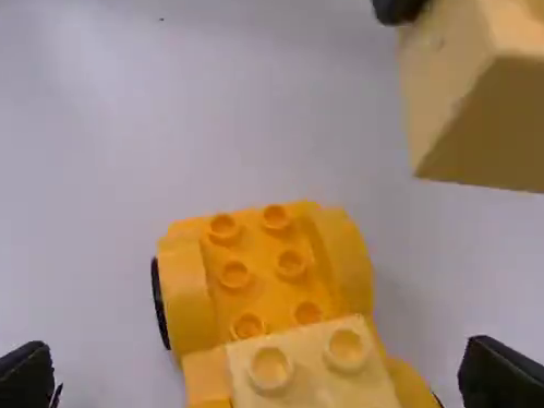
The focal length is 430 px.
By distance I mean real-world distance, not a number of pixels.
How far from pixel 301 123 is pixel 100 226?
3.79 inches

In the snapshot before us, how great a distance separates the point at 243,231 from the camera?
12.2cm

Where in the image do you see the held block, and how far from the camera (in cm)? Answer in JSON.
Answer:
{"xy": [516, 114], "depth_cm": 4.3}

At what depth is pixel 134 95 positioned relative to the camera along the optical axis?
0.199 m

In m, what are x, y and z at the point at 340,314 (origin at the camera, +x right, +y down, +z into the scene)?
(0.017, 0.028, 0.108)

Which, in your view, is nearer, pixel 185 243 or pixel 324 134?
pixel 185 243

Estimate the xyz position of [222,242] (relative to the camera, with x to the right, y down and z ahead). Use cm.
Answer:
(-1.4, 1.1, 11.8)

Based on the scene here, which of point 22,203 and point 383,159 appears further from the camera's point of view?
point 383,159

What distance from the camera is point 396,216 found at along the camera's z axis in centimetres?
16.5

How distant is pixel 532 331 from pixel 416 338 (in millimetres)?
39

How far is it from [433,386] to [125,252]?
107 millimetres

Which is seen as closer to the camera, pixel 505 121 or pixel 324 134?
pixel 505 121

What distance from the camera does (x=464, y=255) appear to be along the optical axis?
0.511ft

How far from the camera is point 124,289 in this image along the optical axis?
13.8 cm

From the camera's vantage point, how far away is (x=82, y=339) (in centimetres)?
12.7

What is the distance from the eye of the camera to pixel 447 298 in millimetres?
145

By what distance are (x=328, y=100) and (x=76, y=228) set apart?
12.5 cm

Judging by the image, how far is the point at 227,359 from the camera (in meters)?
0.096
